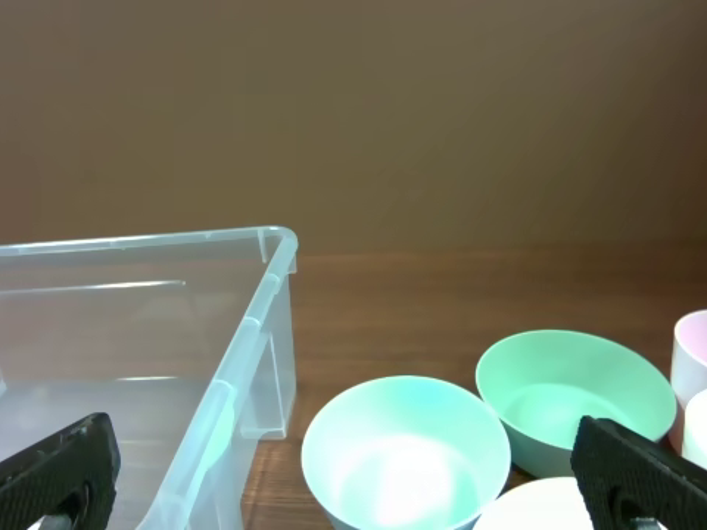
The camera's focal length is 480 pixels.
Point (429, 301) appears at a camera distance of 51cm.
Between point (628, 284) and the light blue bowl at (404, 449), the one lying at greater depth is point (628, 284).
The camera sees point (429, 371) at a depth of 40cm.
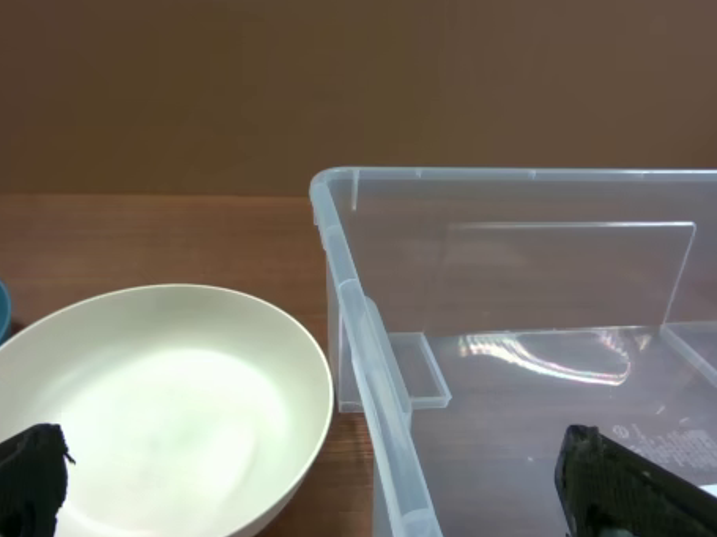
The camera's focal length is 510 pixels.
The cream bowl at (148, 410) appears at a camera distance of 31cm.
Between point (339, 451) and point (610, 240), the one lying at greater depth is point (610, 240).
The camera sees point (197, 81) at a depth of 52cm.
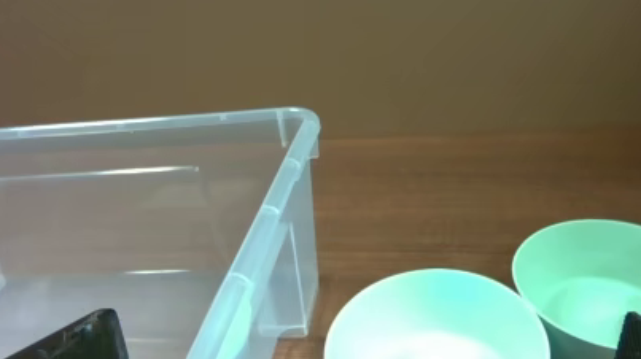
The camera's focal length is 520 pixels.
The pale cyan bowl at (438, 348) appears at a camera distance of 33cm.
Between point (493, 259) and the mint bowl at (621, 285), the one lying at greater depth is point (493, 259).
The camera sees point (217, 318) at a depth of 20cm.
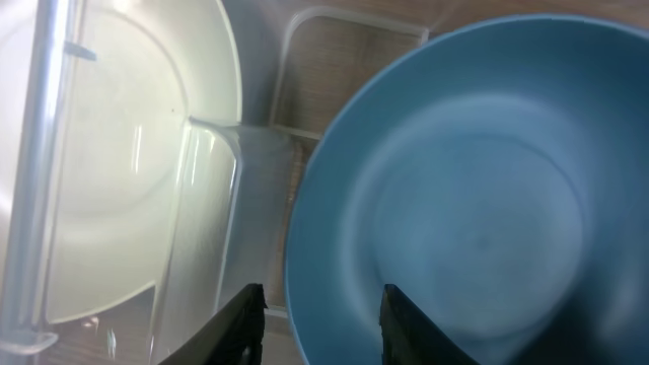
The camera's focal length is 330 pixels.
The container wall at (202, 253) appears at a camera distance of 19cm.
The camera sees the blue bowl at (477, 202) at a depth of 18cm.
